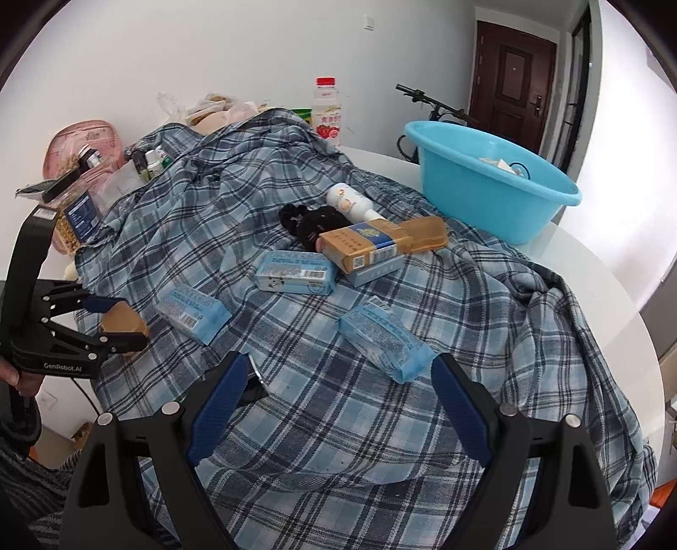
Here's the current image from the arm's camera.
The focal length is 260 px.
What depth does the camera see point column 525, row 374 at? 16.0 centimetres.
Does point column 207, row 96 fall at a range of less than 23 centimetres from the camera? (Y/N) N
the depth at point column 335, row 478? Approximately 12.6 centimetres.
